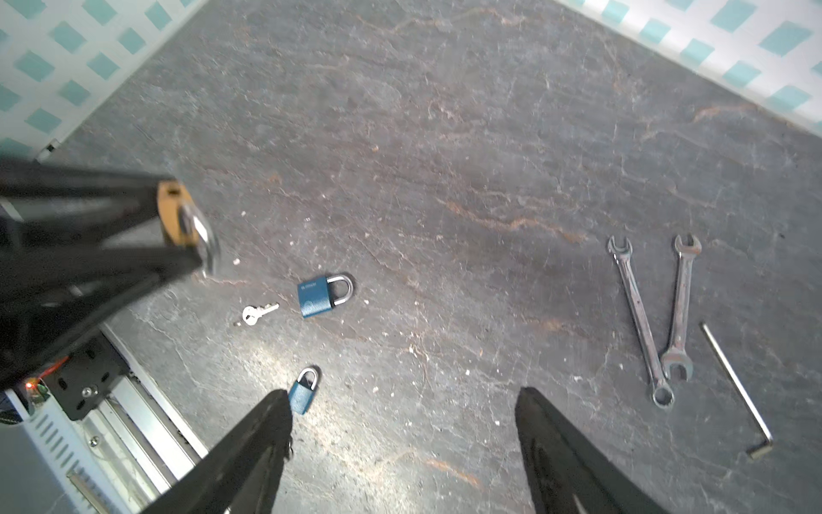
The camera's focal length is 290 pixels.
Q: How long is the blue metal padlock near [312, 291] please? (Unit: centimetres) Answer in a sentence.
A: The physical length of the blue metal padlock near [312, 291] comes to roughly 6.2 centimetres.
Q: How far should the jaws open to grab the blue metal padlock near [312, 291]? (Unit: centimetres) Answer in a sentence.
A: Width-wise, the blue metal padlock near [312, 291] comes in at 3.7 centimetres.
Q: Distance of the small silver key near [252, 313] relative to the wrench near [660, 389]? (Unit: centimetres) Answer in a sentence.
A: Measured point to point, the wrench near [660, 389] and the small silver key near [252, 313] are 44.7 centimetres apart.
